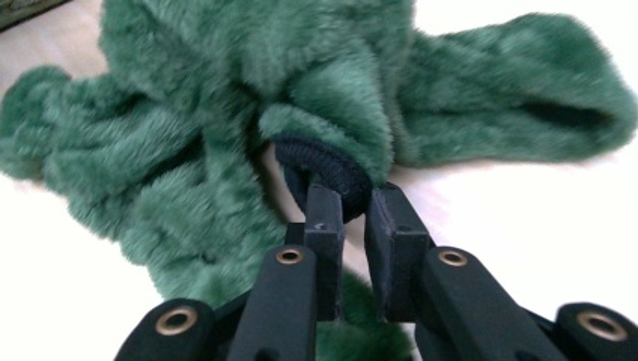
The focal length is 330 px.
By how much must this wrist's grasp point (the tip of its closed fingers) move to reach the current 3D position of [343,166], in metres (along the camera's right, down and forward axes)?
(-0.002, -0.011, -0.018)

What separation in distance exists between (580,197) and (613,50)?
0.344 feet

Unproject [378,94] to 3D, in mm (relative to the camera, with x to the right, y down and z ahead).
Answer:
(18, -26, 99)

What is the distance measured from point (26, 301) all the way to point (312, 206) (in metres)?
0.146

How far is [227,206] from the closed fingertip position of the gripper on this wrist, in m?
0.041

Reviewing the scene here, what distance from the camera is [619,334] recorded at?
5.2 cm

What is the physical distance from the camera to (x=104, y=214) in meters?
0.137

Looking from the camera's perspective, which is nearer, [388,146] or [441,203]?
[388,146]

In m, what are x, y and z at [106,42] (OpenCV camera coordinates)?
(-0.075, -0.048, 0.114)

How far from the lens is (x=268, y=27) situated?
97mm

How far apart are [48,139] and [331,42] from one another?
0.141 meters

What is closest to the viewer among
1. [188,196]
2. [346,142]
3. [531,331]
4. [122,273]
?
[531,331]

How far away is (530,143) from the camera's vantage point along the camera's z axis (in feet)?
0.479

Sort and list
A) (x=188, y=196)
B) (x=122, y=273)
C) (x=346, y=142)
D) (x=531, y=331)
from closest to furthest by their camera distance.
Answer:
(x=531, y=331) < (x=346, y=142) < (x=188, y=196) < (x=122, y=273)

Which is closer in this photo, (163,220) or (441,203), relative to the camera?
(163,220)

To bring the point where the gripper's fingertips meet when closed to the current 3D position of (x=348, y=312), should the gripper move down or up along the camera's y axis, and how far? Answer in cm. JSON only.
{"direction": "down", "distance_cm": 3.0}

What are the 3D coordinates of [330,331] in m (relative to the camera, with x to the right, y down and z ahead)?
(0.003, 0.040, 0.087)

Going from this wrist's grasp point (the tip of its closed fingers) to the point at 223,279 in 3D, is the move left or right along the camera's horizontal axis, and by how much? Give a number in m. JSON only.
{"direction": "left", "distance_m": 0.040}

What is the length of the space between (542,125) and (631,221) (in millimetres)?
51

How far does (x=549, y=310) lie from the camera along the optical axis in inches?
4.64

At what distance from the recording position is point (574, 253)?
127 millimetres

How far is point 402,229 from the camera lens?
0.245ft

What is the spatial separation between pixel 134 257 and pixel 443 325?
122 mm

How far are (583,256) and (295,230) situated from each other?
117 millimetres

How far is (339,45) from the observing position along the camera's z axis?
0.097 metres

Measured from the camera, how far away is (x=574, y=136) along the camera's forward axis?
13.6 cm
